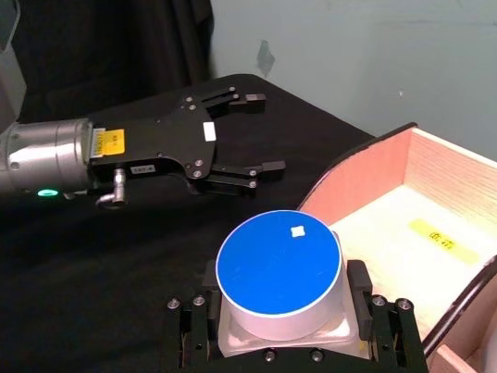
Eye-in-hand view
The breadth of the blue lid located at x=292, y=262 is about 4.6 cm.
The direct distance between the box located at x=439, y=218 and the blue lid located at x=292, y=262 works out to 18.1 cm.
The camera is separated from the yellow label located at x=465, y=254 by 24.1 cm.
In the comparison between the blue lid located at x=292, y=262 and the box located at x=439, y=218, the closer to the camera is the blue lid.
